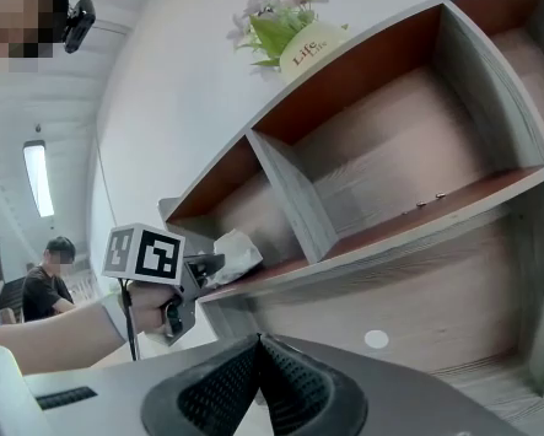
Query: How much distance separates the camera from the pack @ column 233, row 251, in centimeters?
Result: 38.2
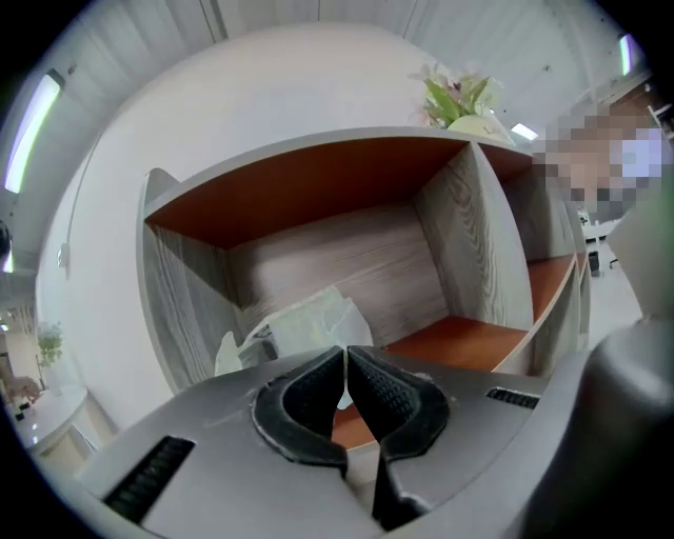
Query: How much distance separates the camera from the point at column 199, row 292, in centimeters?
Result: 12.7
